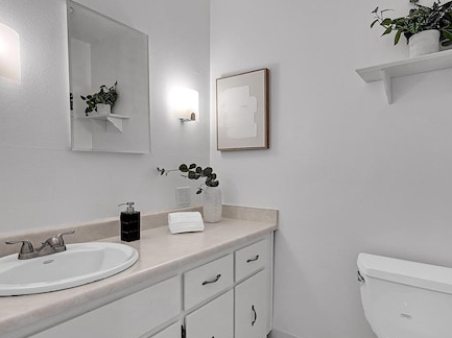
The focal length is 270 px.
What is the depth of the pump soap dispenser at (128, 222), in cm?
128.6
